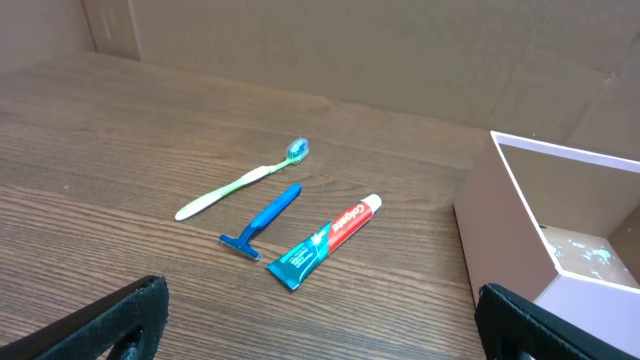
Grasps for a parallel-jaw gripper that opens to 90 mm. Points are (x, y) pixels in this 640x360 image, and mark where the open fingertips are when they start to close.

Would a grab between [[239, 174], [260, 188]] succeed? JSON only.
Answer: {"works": true}

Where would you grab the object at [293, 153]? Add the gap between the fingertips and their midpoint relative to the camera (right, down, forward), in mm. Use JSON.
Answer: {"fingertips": [[239, 174], [258, 188]], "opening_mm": 34, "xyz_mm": [-83, 0, 377]}

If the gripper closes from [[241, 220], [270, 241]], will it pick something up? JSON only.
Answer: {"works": true}

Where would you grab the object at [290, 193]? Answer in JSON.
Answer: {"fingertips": [[259, 209], [283, 226]]}

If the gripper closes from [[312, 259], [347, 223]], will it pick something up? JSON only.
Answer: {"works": false, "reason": "too_narrow"}

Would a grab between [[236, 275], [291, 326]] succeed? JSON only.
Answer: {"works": false, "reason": "misses"}

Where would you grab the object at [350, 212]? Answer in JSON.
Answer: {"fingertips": [[318, 225], [350, 251]]}

